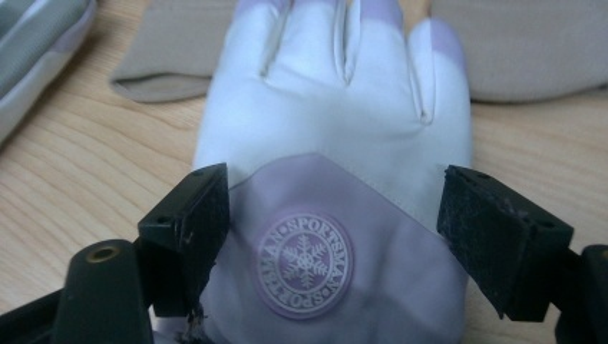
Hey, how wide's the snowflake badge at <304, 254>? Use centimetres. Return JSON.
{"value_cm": 2.4}
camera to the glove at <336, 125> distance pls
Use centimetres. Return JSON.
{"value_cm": 10.2}
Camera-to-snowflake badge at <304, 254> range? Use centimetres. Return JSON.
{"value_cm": 7.9}
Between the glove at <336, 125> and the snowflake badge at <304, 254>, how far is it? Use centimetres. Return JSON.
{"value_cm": 4.4}
